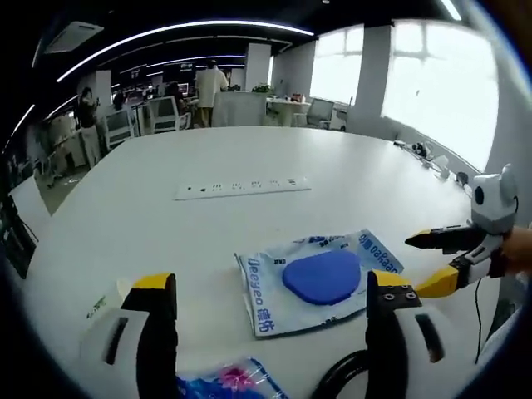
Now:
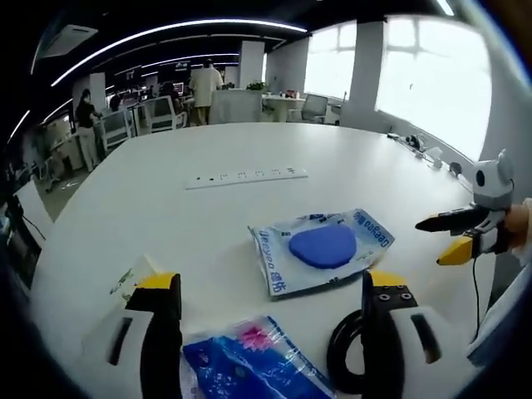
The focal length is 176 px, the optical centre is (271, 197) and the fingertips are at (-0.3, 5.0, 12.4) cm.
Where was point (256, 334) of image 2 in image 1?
[237, 375]
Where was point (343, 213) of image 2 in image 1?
[348, 235]
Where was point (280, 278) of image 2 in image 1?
[268, 316]
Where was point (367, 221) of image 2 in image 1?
[374, 246]
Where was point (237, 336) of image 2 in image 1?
[216, 376]
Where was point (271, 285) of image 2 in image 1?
[257, 324]
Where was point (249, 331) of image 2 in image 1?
[230, 371]
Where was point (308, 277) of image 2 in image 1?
[302, 315]
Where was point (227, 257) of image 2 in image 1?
[213, 283]
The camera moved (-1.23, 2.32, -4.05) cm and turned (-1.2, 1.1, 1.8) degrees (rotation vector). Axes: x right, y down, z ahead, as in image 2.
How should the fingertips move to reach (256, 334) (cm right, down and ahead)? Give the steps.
Same point in image 1: (237, 375)
Lens distortion: too large to triangulate
Depth ≈ 14.0 cm
Right of the camera ≈ -1.5 cm
Down from the camera ≈ 14.1 cm
From the fingertips = (right, down, depth) - fingertips = (-1.5, 14.1, 14.0) - (-0.3, 5.0, 12.4) = (-1.2, 9.1, 1.6) cm
If I closed now, would that point be between the fingertips? no
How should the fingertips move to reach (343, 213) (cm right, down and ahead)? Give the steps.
Same point in image 1: (348, 235)
Lens distortion: too large to triangulate
Depth ≈ 30.3 cm
Right of the camera ≈ 13.3 cm
Down from the camera ≈ 2.8 cm
From the fingertips = (right, down, depth) - fingertips = (13.3, 2.8, 30.3) - (-0.3, 5.0, 12.4) = (13.6, -2.2, 17.9) cm
If I closed now, would that point be between the fingertips? no
